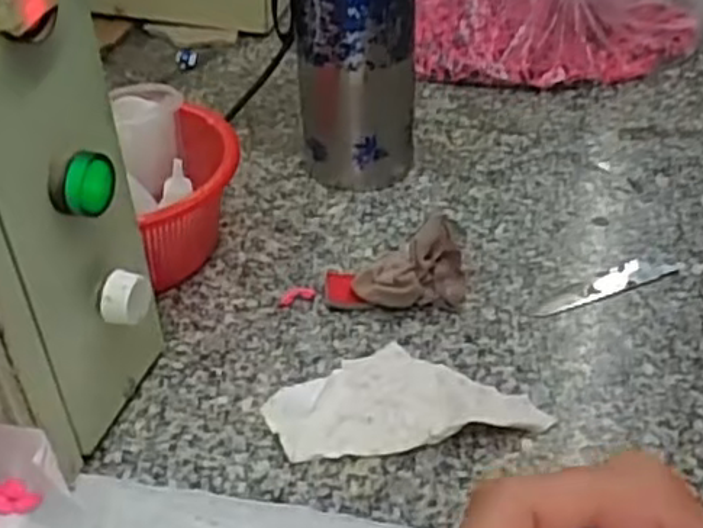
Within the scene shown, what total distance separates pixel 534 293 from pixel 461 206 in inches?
3.95

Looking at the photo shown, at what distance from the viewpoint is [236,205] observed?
63.1 cm

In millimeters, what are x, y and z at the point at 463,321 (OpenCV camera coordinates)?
(66, 34, 520)

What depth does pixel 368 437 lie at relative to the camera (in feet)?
1.47

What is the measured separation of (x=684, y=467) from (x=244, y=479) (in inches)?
8.59

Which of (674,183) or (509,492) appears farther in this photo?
(674,183)

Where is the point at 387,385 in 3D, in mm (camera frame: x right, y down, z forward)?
(20, 65, 475)

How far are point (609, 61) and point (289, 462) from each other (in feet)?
1.61

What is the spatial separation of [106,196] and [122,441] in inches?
5.45

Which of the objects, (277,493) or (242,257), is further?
(242,257)

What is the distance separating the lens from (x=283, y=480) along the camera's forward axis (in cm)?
43.5

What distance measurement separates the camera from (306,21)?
57.1 centimetres

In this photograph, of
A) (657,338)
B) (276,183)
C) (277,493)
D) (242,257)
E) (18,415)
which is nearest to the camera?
(18,415)

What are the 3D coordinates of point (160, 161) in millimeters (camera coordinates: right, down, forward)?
(-119, -64, 556)

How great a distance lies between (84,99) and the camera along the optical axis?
1.267ft

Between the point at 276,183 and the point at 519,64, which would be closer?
the point at 276,183

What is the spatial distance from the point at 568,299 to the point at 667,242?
0.314 feet

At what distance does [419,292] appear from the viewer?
20.48 inches

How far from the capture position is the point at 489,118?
28.12 inches

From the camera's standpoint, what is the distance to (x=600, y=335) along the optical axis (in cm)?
50.8

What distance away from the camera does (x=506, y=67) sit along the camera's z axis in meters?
0.75

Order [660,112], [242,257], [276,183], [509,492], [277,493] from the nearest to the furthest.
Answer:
1. [509,492]
2. [277,493]
3. [242,257]
4. [276,183]
5. [660,112]

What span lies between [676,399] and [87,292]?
0.31 meters
